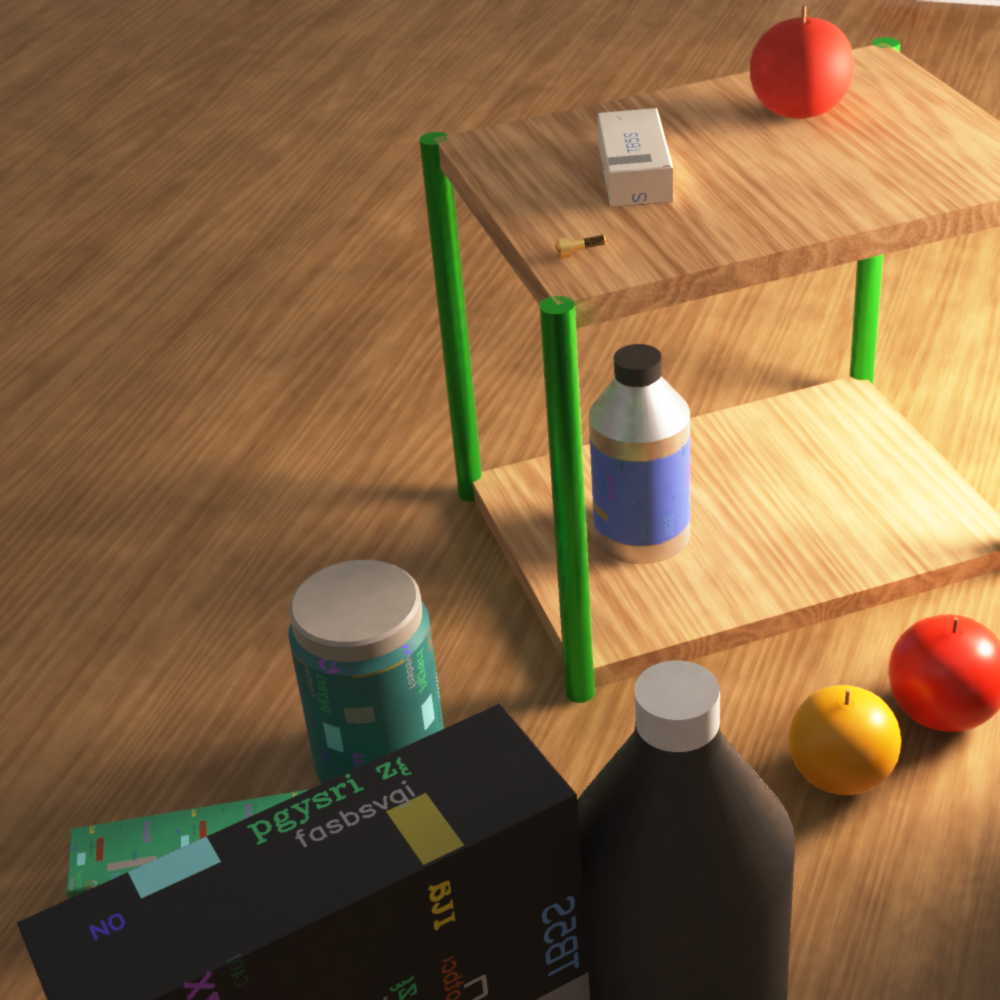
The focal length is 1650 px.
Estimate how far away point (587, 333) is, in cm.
136.1
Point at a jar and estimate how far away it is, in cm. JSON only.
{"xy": [362, 664], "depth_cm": 89.6}
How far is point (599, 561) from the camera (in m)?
1.100
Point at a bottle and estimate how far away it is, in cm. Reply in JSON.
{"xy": [640, 461], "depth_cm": 104.4}
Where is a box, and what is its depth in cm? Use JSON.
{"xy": [635, 158], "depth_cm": 93.6}
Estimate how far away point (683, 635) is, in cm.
103.7
